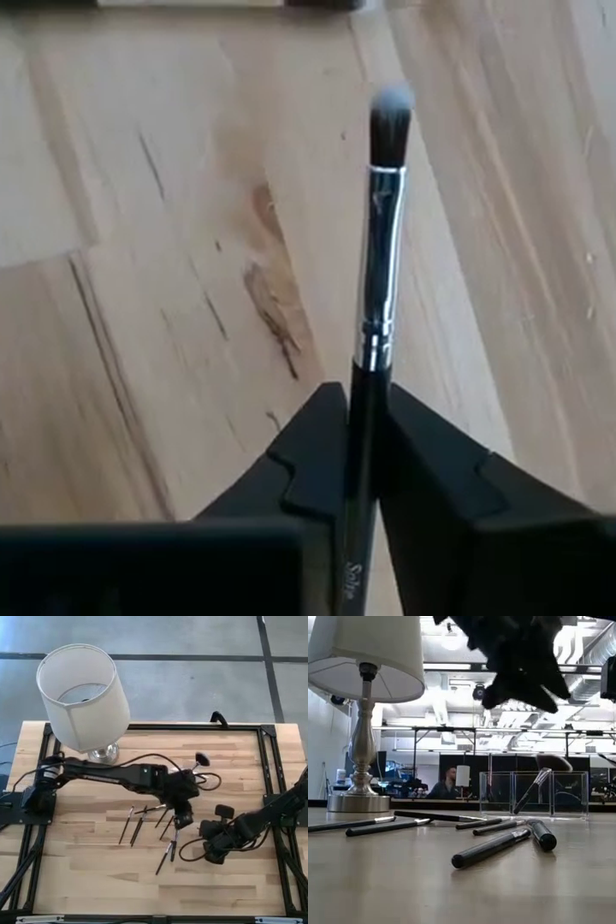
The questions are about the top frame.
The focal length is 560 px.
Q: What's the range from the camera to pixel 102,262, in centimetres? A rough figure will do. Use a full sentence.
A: The z-distance from the camera to pixel 102,262 is 14 centimetres.
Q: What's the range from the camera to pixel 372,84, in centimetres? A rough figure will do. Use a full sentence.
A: The z-distance from the camera to pixel 372,84 is 15 centimetres.
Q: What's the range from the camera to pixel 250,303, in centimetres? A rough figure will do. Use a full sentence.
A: The z-distance from the camera to pixel 250,303 is 14 centimetres.
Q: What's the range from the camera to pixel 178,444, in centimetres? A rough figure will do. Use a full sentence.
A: The z-distance from the camera to pixel 178,444 is 14 centimetres.
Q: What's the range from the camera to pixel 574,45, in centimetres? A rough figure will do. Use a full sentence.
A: The z-distance from the camera to pixel 574,45 is 16 centimetres.
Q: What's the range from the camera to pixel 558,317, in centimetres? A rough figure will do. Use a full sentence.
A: The z-distance from the camera to pixel 558,317 is 15 centimetres.
